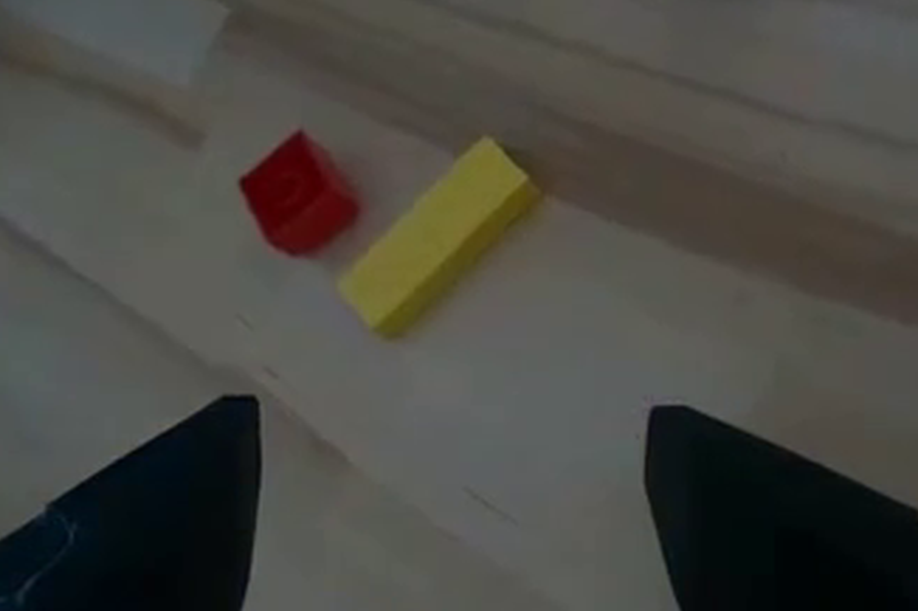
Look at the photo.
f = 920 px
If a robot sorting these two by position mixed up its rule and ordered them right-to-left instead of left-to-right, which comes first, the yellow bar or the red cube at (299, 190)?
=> the yellow bar
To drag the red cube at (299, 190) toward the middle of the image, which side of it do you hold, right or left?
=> right
